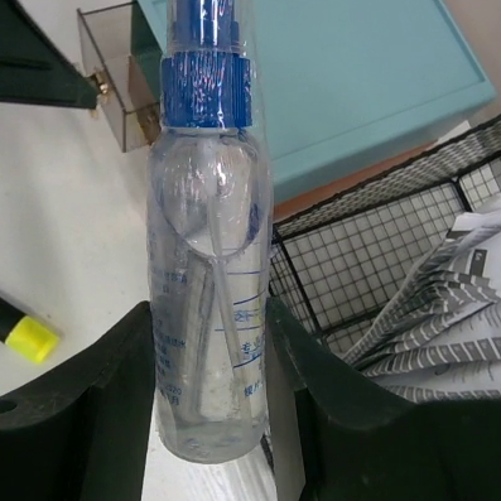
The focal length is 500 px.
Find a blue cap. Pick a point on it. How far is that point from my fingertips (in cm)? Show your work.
Where the fingertips would meet: at (212, 311), depth ≈ 14.9 cm
Blue cap: at (206, 90), depth ≈ 11.3 cm
Ahead = object depth - fingertip depth = 11.3 - 14.9 = -3.6 cm
Right of the fingertips ≈ 0.0 cm
Down from the fingertips ≈ -5.5 cm
Total distance = √(ahead² + right² + down²) = √((-3.6)² + 0.0² + (-5.5)²) = 6.6 cm
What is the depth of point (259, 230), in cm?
12.5
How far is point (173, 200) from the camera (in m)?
0.12
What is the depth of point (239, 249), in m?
0.12
